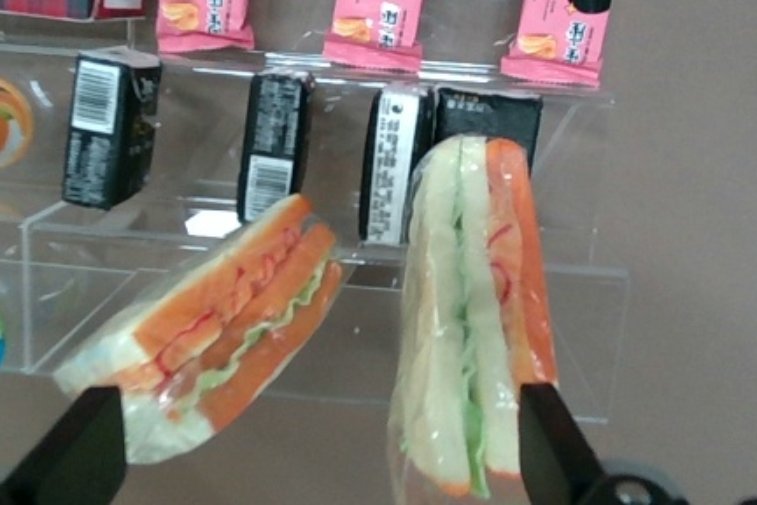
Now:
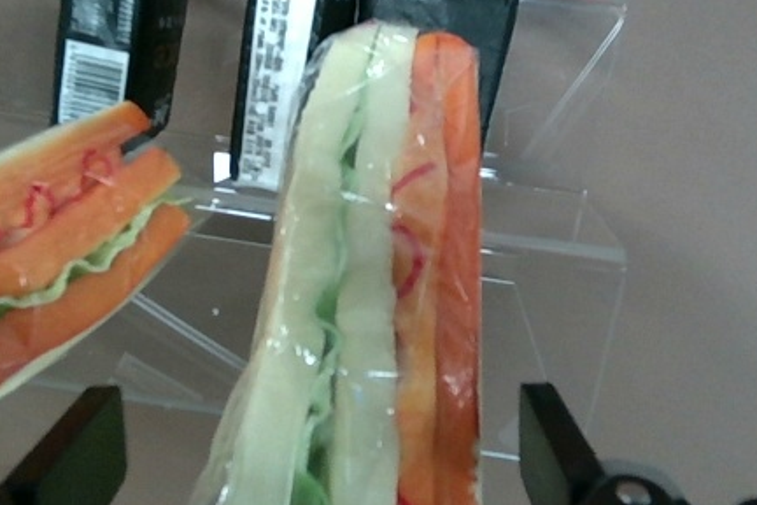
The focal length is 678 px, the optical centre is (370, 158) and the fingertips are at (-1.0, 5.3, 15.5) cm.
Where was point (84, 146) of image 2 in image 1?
[284, 226]
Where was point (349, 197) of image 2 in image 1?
[464, 248]
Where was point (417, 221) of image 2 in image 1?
[506, 260]
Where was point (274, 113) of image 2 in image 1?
[390, 194]
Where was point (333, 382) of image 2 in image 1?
[474, 353]
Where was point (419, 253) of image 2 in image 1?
[509, 278]
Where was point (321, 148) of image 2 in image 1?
[442, 219]
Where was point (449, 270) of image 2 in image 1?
[527, 287]
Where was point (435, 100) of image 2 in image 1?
[505, 184]
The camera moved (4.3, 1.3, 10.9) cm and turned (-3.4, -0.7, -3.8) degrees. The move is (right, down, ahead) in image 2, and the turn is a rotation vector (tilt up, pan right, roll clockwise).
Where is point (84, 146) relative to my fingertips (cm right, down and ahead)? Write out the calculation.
Same point in image 1: (284, 226)
Lens distortion: small
Corrected for the turn = (284, 226) rotated by (3.4, 0.7, 3.8) degrees = (290, 180)
Parallax in x = 290 − 84 = 206 px
Pixels from centre = 290 − 370 = -80 px
Depth = (focal length × move right − pixels from centre × move ahead) ÷ parallax = (678 × 4.3 − (-80) × 10.9) ÷ 206 = (2915.4 − (-872)) ÷ 206 = 3787.4 ÷ 206 = 18.4 cm
Right of the camera = (x − centre x) × depth ÷ focal length = (84 − 370) × 18.4 ÷ 678 = -7.8 cm
Down from the camera = (y − centre y) × depth ÷ focal length = (146 − 158) × 18.4 ÷ 678 = -0.3 cm
Offset = (right, down, depth) − fingertips = (-7.8, -0.3, 18.4) − (-1.0, 5.3, 15.5) = (-6.8, -5.6, 2.9) cm
Between the fingers? no
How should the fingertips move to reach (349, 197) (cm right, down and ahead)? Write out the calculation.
Same point in image 1: (464, 248)
Lens distortion: small
Corrected for the turn = (464, 248) rotated by (3.4, 0.7, 3.8) degrees = (467, 214)
Parallax in x = 467 − 349 = 118 px
Pixels from centre = 467 − 370 = 97 px
Depth = (focal length × move right − pixels from centre × move ahead) ÷ parallax = (678 × 4.3 − 97 × 10.9) ÷ 118 = (2915.4 − 1057.3) ÷ 118 = 1858.1 ÷ 118 = 15.7 cm
Right of the camera = (x − centre x) × depth ÷ focal length = (349 − 370) × 15.7 ÷ 678 = -0.5 cm
Down from the camera = (y − centre y) × depth ÷ focal length = (197 − 158) × 15.7 ÷ 678 = 0.9 cm
Offset = (right, down, depth) − fingertips = (-0.5, 0.9, 15.7) − (-1.0, 5.3, 15.5) = (0.5, -4.4, 0.2) cm
Between the fingers? no
